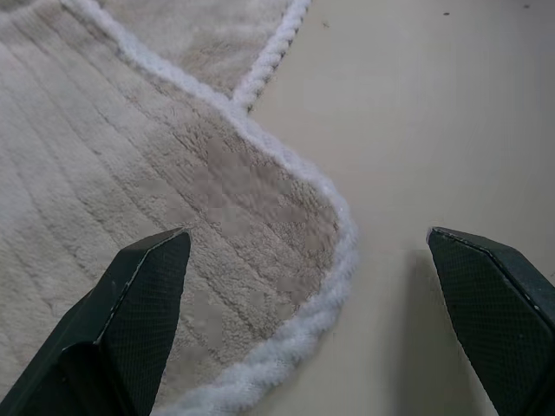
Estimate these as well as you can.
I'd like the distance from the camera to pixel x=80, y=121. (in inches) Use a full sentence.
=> Pixel x=80, y=121 is at a depth of 5.6 in.
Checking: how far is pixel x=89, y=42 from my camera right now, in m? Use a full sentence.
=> The depth of pixel x=89, y=42 is 0.170 m.
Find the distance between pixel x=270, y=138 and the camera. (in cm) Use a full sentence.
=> The camera is separated from pixel x=270, y=138 by 12.7 cm.
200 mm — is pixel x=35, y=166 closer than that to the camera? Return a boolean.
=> True
